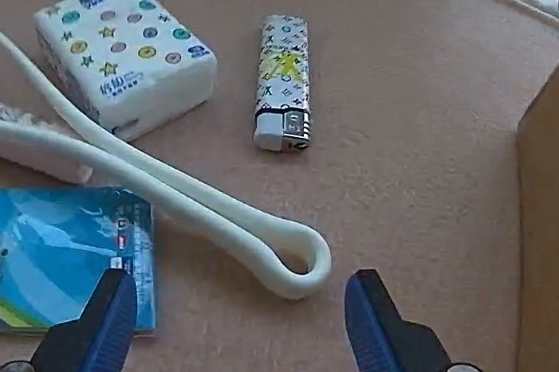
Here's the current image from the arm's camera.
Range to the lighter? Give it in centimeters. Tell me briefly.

Estimated at 21.1 cm.

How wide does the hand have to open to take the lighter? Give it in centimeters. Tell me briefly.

Somewhere near 2.3 cm.

